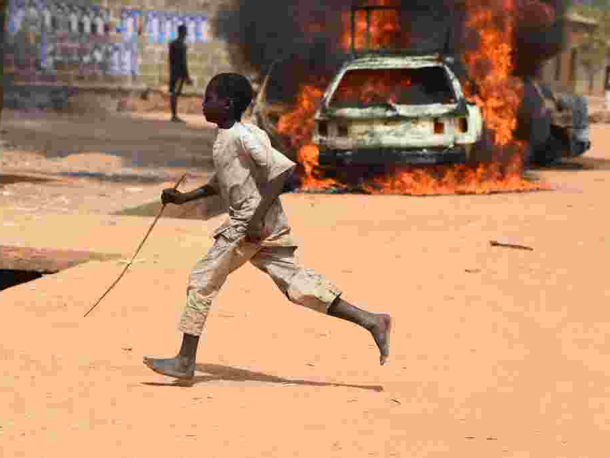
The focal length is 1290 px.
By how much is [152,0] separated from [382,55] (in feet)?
59.9

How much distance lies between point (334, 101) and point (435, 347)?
8743mm

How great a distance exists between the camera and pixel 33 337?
6897 mm

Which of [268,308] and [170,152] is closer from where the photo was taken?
[268,308]

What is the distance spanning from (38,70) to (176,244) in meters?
21.6

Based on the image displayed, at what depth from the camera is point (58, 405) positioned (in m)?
5.47

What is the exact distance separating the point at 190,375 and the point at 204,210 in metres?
8.04

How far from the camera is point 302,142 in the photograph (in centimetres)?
1582

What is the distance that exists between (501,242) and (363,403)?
5404 millimetres

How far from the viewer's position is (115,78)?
107ft

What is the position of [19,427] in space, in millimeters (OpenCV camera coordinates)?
(-1126, 783, 5099)

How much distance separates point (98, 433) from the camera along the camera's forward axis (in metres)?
5.06

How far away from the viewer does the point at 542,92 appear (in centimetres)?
2008

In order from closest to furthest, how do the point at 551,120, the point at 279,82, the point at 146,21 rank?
1. the point at 279,82
2. the point at 551,120
3. the point at 146,21

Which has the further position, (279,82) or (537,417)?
(279,82)

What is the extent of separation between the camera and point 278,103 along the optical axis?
1625 centimetres

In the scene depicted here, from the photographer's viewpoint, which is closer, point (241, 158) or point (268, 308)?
point (241, 158)

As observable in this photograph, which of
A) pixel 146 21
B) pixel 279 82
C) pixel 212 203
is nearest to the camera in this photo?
pixel 212 203

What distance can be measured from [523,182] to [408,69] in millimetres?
2458

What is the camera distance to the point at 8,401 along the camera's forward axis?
5493 mm

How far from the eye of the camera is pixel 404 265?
9.89 metres

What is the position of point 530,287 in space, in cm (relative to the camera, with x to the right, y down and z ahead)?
(157, 40, 903)

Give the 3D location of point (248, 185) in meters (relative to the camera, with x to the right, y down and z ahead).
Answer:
(-0.25, -0.20, 5.85)
